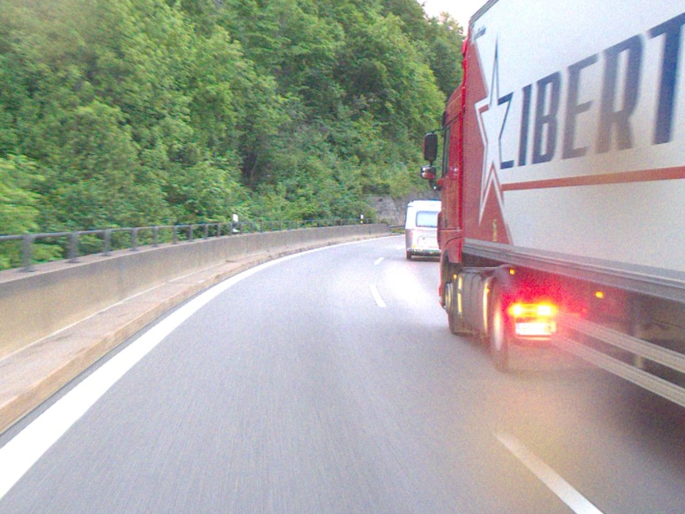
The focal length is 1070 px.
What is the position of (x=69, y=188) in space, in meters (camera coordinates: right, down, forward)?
(-12.53, -3.02, 48.43)

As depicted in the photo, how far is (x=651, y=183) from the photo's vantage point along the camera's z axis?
7.23 m

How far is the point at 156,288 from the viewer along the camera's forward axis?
20290 mm

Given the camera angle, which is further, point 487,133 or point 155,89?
point 155,89

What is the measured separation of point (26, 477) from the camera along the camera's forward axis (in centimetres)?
612

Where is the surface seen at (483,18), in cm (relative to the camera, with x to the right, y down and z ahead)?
(166, -270, 1279)

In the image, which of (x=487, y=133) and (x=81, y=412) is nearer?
(x=81, y=412)

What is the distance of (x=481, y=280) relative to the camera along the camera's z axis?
43.5 feet

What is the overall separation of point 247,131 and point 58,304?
63835 mm

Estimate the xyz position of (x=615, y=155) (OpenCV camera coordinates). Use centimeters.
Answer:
(197, -70, 793)

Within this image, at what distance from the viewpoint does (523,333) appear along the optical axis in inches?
436

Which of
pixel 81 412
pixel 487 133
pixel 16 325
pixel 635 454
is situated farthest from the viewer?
pixel 487 133

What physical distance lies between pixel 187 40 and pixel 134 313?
5062 centimetres

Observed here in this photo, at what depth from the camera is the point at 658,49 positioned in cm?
710

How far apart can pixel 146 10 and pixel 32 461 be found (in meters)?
56.4

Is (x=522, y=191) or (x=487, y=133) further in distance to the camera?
(x=487, y=133)

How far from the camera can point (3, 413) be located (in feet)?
23.9

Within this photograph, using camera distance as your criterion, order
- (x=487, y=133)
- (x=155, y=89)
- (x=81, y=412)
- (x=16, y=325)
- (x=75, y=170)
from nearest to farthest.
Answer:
(x=81, y=412), (x=16, y=325), (x=487, y=133), (x=75, y=170), (x=155, y=89)

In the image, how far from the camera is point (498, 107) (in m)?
11.9

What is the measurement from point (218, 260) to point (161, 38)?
108 ft

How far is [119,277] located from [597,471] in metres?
11.0

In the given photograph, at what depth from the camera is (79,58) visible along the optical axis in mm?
64527

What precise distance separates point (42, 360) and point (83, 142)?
142ft
